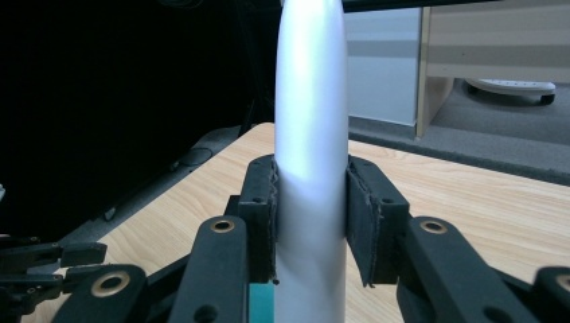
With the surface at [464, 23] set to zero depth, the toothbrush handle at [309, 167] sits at -98 cm.
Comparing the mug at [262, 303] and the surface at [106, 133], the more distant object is the surface at [106, 133].
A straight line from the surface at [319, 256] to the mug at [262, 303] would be 16 cm long.
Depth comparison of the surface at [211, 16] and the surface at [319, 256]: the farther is the surface at [211, 16].
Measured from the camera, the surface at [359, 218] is 8 cm away.
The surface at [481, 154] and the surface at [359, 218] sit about 143 cm from each other.
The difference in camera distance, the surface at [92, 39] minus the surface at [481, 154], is -20 cm.
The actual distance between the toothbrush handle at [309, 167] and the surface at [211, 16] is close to 152 cm.
